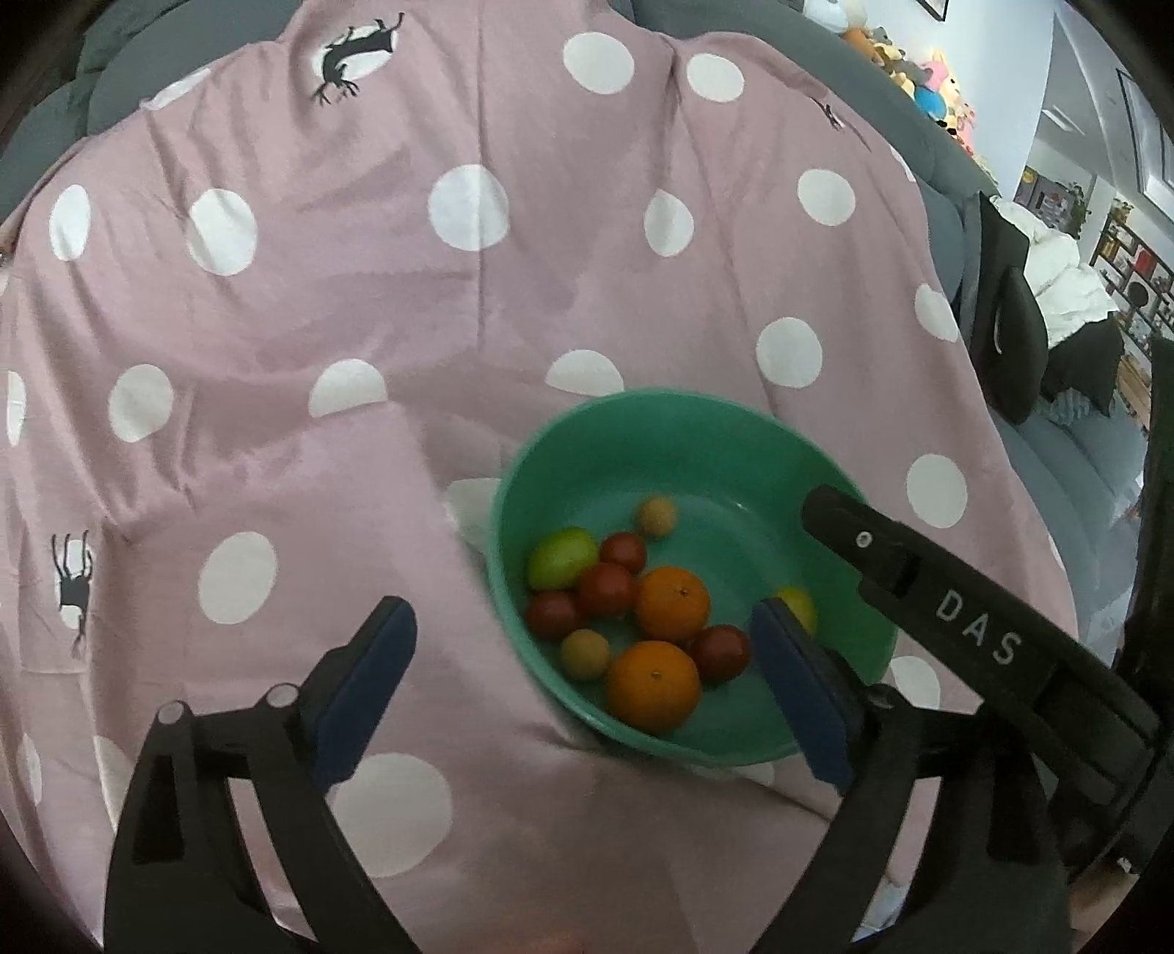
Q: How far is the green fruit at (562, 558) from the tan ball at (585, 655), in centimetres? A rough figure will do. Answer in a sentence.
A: In the real scene, the green fruit at (562, 558) and the tan ball at (585, 655) are separated by 5 cm, point to point.
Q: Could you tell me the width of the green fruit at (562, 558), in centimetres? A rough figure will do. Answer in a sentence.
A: For the green fruit at (562, 558), the width is 3 cm.
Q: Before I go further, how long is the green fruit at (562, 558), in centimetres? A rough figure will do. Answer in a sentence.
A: In the real world, the longest dimension of the green fruit at (562, 558) is about 4 cm.
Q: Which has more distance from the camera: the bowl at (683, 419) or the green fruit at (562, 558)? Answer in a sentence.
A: Of the pair the green fruit at (562, 558) and the bowl at (683, 419), the one farther out is the bowl.
